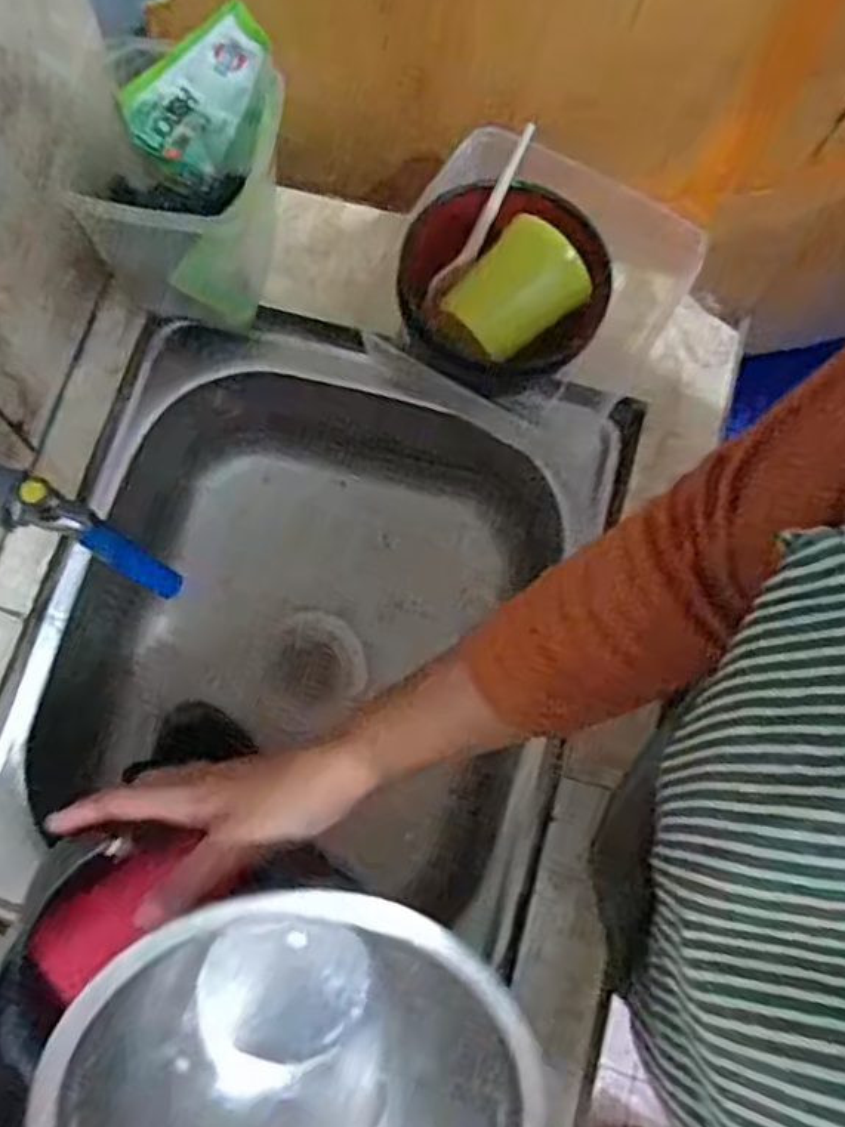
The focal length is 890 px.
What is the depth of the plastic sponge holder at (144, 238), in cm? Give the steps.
Edge pixels: (269, 66), (209, 327)
Real span ≈ 18.9 cm
Span in the image = √((269 − 209)² + (327 − 66)²) = 268 px
Depth = focal length × real span ÷ span in the image = 890 × 18.9 ÷ 268 = 62.8 cm
